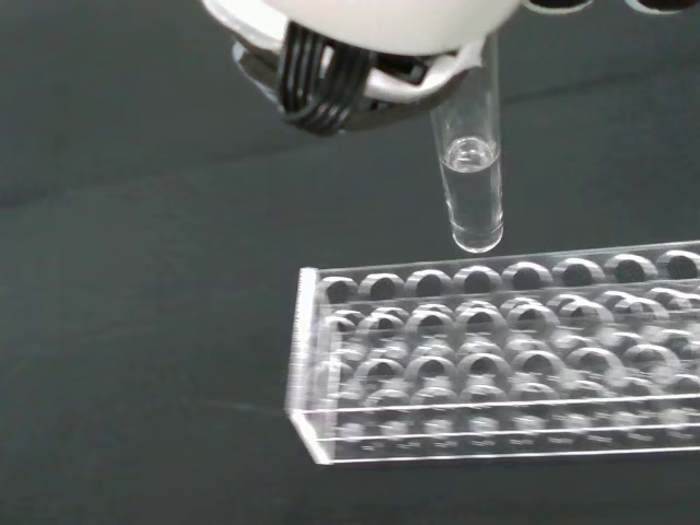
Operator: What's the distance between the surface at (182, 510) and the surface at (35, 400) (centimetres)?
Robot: 12.7 centimetres
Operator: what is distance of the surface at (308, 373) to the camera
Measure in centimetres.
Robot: 35.4 centimetres
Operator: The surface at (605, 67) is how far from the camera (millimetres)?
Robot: 504 millimetres
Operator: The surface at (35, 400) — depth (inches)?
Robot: 16.4 inches
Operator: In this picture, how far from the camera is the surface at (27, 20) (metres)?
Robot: 0.671 metres
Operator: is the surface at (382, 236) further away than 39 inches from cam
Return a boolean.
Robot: false
